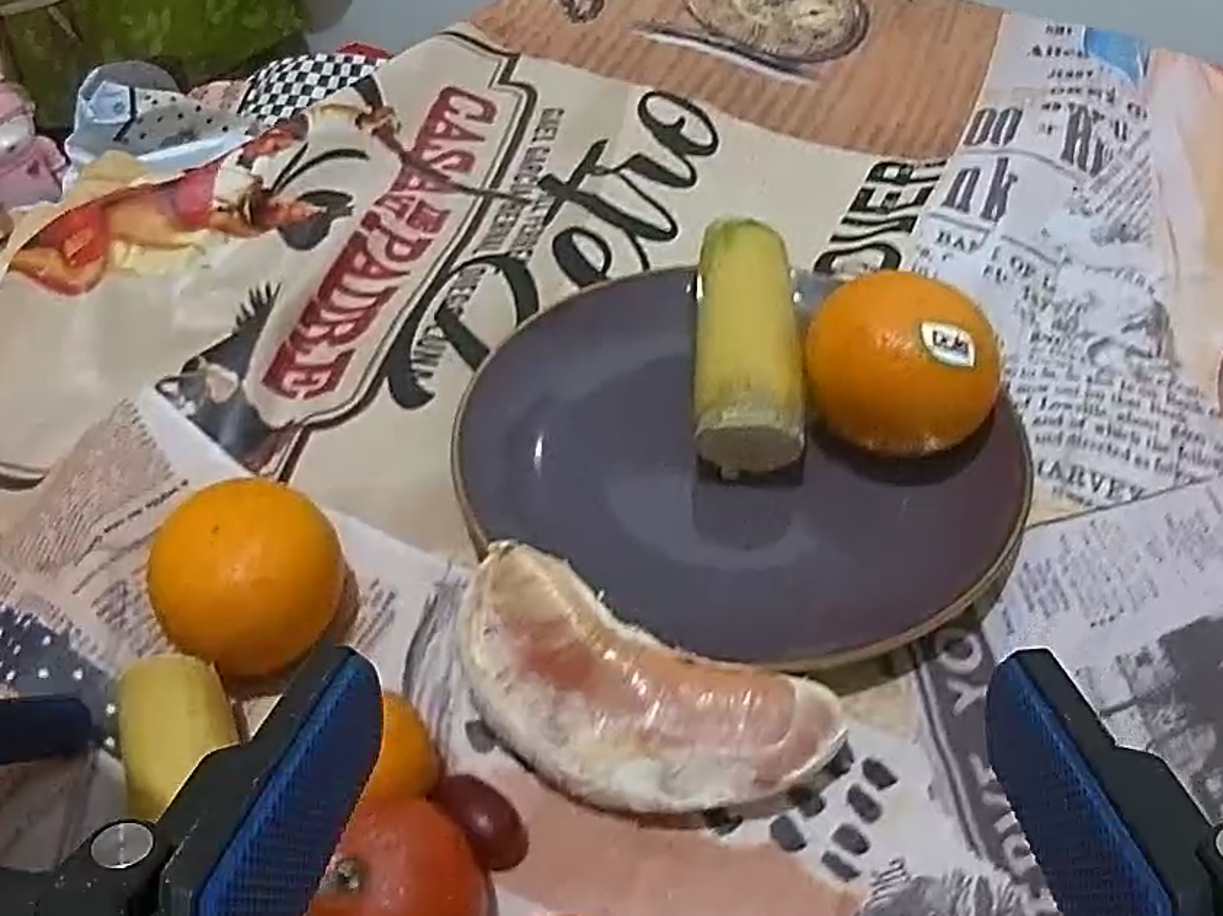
Question: Gust hitting the tomato @ (401, 896) on its centre-facing side: would it move left or right in the photo?
Answer: Left

Question: Sweeping your eyes across the image from left to right, which do you reach first, the pomelo segment @ (648, 707) or the tomato @ (401, 896)?
Answer: The tomato

Question: To move the orange @ (899, 362) off the picture by the shortest route, should it be slid right or left?
Answer: Right

Question: Which side of the orange @ (899, 362), right or left as the camera sees it, would you poke so that it slides farther from the pomelo segment @ (648, 707)?
Answer: Left

